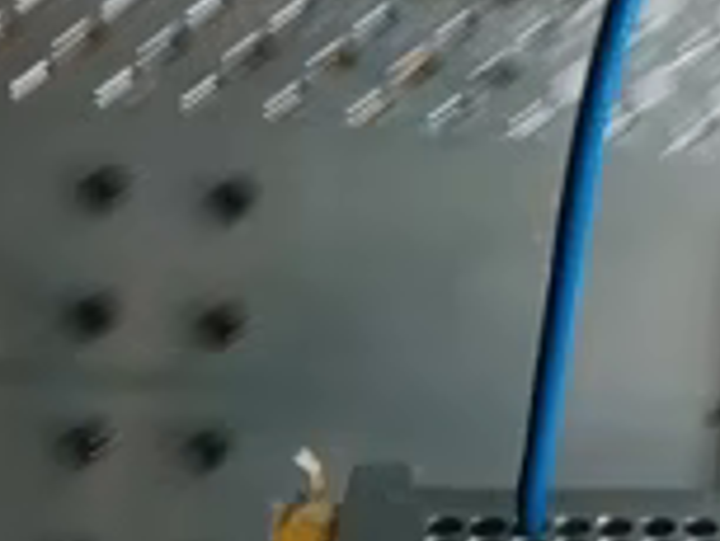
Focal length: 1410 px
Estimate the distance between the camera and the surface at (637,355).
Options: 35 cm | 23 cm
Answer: 35 cm
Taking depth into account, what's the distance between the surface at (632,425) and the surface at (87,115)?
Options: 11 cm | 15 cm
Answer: 15 cm
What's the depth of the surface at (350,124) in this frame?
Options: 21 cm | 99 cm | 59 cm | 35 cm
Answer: 35 cm
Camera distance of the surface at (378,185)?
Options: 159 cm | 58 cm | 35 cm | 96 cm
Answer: 35 cm
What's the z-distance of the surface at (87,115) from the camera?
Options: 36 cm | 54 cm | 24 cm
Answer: 36 cm
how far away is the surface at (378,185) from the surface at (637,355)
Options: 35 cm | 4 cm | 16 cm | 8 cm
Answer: 8 cm
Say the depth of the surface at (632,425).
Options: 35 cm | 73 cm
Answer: 35 cm
